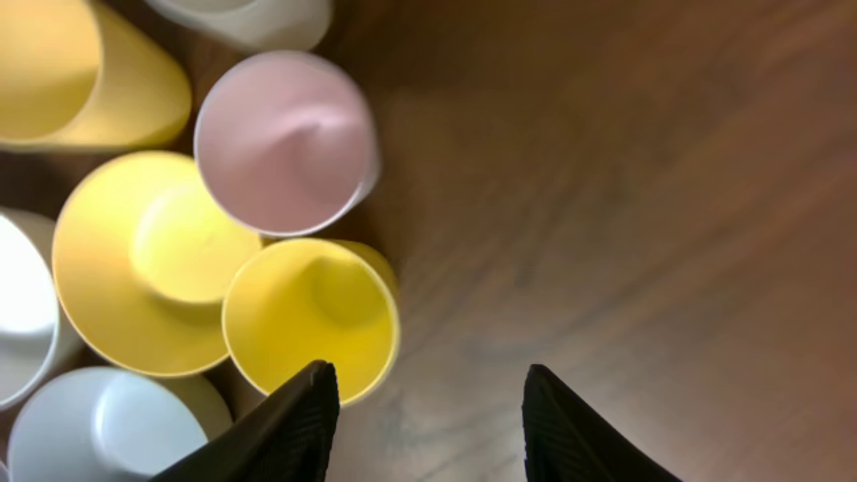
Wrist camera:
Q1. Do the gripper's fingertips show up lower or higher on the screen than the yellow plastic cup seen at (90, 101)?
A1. The gripper's fingertips are lower in the photo.

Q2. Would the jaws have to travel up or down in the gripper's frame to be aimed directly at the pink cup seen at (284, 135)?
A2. For pointing at the pink cup seen at (284, 135), the required vertical shift in the gripper's own frame is up.

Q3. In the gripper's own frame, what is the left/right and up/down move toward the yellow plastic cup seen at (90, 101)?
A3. The gripper should go 5.7 in left and 1.9 in up.

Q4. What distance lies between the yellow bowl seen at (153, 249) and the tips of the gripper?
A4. Estimated at 9.9 in.

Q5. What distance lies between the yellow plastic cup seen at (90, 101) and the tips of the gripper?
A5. Estimated at 7.7 in.

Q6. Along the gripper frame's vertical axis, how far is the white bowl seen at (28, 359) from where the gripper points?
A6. The up/down move of the end effector in its own frame that lines it up with the white bowl seen at (28, 359) is 4.6 in down.

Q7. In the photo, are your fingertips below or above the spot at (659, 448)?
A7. In the photo, the fingertips are above the spot at (659, 448).

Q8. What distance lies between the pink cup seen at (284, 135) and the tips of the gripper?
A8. Estimated at 7.5 in.

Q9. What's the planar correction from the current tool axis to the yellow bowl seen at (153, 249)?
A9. The in-plane displacement from the gripper axis to the yellow bowl seen at (153, 249) amounts to 6.9 in left and 1.9 in down.

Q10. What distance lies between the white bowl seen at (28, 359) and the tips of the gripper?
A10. Estimated at 12.6 in.

